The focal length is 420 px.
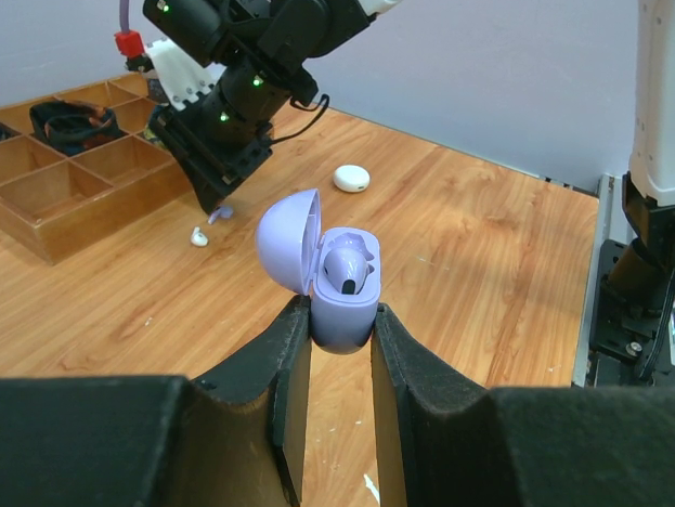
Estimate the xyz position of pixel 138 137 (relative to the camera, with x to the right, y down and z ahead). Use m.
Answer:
(-0.248, -0.145, 0.528)

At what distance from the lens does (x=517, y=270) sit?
0.48 m

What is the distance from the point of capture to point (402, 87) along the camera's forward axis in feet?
2.57

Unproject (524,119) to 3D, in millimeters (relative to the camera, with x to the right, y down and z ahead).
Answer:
(316, -226, 706)

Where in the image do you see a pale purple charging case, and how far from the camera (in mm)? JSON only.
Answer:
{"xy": [344, 313], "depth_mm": 118}

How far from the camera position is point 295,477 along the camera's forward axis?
0.323ft

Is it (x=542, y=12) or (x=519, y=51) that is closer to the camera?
(x=542, y=12)

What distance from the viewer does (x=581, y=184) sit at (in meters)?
0.72

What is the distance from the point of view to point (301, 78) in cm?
35.3

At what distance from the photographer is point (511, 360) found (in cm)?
38.5

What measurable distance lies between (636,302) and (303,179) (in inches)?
16.43

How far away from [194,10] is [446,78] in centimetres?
52.5

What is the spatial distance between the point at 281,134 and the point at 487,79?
1.165 feet

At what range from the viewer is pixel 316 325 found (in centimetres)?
12.3

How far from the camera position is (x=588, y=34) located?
0.60 m

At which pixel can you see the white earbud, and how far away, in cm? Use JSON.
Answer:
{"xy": [198, 236], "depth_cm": 45.9}

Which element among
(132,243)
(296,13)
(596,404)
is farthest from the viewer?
(132,243)

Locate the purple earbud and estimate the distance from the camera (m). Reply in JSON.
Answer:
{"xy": [219, 213], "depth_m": 0.498}

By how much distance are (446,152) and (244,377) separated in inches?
26.37
